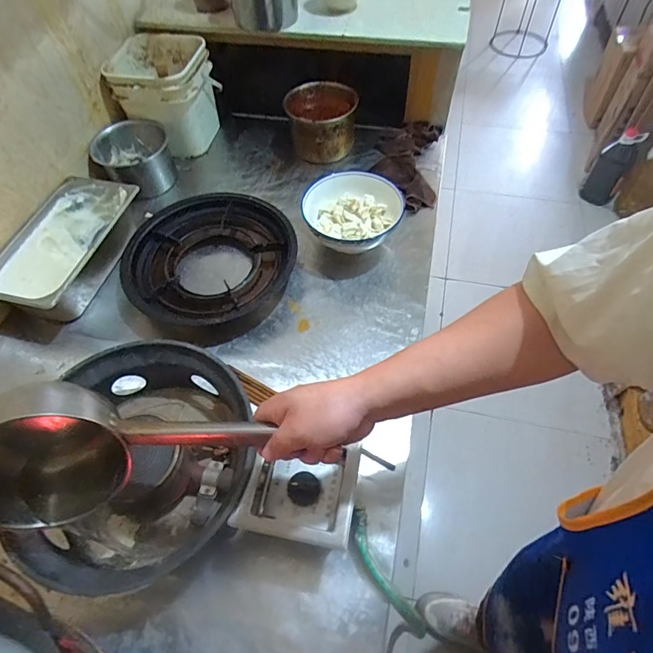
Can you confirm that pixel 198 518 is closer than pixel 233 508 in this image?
No

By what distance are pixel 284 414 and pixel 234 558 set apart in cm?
30.1

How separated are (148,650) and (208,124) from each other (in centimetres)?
105.4

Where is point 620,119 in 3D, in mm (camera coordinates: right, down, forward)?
(1282, -904, 1855)

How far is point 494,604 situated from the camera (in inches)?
26.47

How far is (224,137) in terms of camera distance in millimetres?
1097

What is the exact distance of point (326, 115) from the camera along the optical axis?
1.060 meters

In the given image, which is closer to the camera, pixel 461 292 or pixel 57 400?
pixel 57 400

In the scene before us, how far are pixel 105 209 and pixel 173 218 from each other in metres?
0.170

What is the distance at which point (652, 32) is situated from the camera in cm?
201.3

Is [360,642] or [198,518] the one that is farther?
[198,518]

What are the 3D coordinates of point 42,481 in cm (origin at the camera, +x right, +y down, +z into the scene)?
(-33.5, 18.3, 50.1)

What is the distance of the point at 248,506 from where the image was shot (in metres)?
0.516

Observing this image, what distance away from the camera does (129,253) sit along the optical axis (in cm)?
82.1

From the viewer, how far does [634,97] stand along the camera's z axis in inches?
71.12

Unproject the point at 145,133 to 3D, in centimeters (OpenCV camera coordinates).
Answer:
(-42.9, -45.8, 100.9)

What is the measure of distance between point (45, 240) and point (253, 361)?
483 mm

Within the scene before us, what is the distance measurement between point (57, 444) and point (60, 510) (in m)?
0.084

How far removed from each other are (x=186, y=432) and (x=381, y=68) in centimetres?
100.9

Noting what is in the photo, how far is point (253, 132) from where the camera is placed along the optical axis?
112.3 cm

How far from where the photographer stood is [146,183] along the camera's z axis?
984mm

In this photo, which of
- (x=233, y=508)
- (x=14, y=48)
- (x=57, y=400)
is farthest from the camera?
(x=14, y=48)

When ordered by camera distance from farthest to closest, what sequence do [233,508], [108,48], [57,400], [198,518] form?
[108,48], [198,518], [233,508], [57,400]
